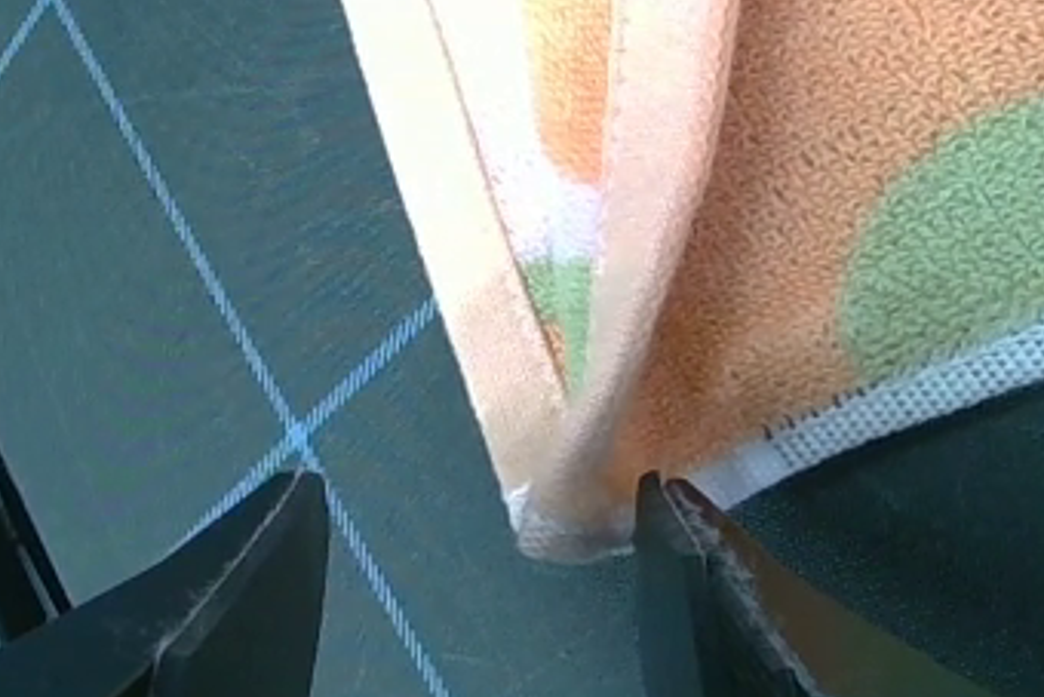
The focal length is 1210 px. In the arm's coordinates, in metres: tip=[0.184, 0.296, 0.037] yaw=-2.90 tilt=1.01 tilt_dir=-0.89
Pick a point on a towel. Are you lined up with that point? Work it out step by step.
Towel: at (882, 29)
Spot straight below the gripper: (537, 501)
Error right in the picture ≈ 0.045 m
Error up in the picture ≈ 0.057 m
Picture right, in the arm's axes = (cos(yaw), sin(yaw)) = (cos(-2.90), sin(-2.90)) = (-0.971, -0.239)
Picture up, in the arm's axes = (-sin(yaw), cos(yaw)) = (0.239, -0.971)
Move = error right × picture right + error up × picture up = 0.045 × (-0.971, -0.239) + 0.057 × (0.239, -0.971) = (-0.030, -0.066) m
Goal = tip + move = (0.184, 0.296) + (-0.030, -0.066) = (0.154, 0.230) m
Distance to move = √((-0.030)² + (-0.066)²) = 0.072 m
Lined up (within 0.02 m)? 0.072 ≥ 0.02, so no
